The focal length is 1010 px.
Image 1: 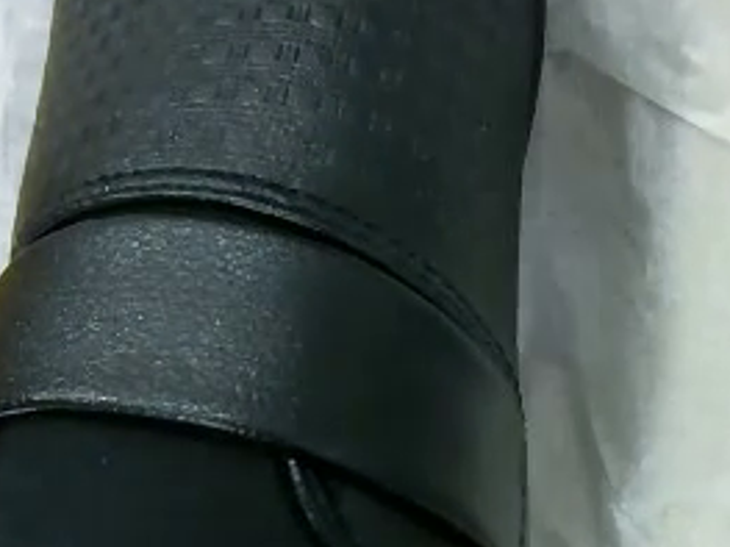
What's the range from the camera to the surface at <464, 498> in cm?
roughly 9.7 centimetres

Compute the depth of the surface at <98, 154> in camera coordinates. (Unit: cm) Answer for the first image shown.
roughly 10.5 centimetres

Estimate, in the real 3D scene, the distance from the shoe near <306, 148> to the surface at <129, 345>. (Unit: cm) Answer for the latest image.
roughly 2.7 centimetres

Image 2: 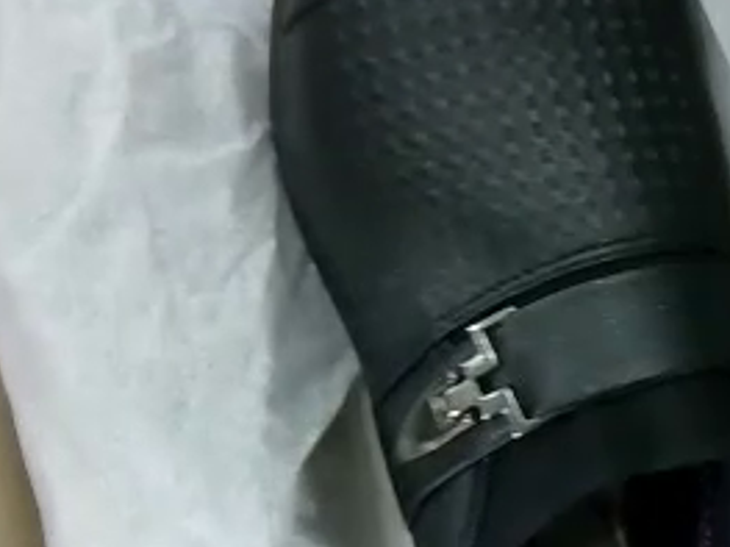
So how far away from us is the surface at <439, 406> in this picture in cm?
roughly 20.7 centimetres

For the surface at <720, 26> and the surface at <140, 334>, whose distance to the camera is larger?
the surface at <140, 334>

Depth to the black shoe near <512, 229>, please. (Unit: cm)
roughly 20.1 centimetres

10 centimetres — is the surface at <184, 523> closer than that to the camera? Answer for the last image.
no

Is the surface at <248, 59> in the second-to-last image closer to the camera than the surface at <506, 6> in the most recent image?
yes

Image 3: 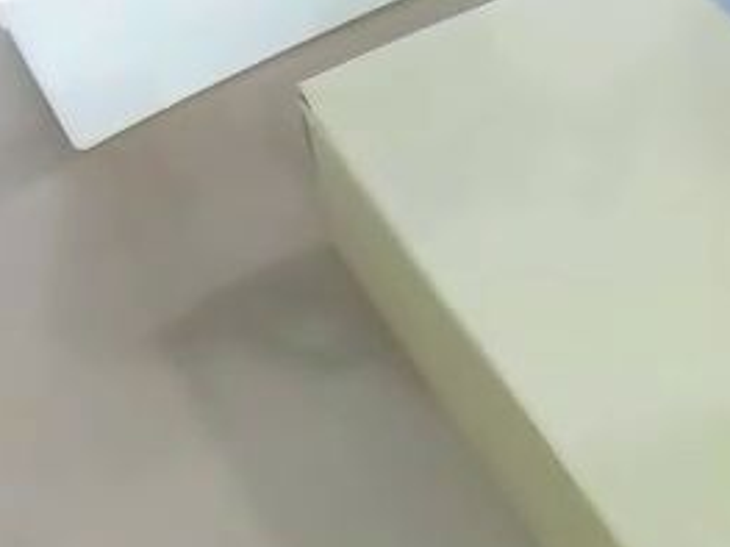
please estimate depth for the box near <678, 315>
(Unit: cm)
roughly 39.3 centimetres

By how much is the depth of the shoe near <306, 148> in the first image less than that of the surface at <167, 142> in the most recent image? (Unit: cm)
56.1 centimetres

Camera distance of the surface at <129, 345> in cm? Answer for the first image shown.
roughly 9.0 centimetres

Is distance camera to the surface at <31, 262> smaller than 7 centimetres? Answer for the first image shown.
no

